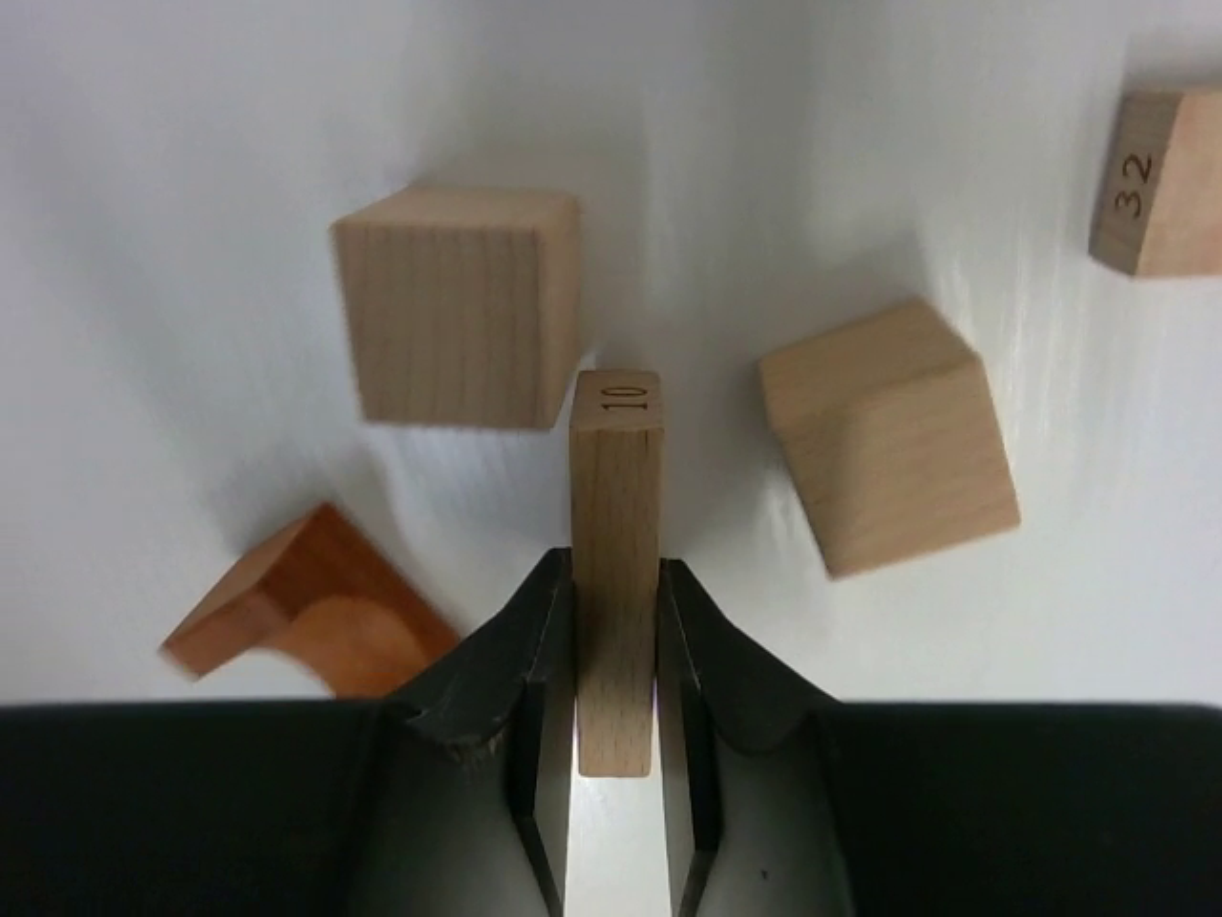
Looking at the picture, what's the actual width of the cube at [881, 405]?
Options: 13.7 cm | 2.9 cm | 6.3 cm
2.9 cm

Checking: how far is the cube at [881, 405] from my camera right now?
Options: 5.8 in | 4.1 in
4.1 in

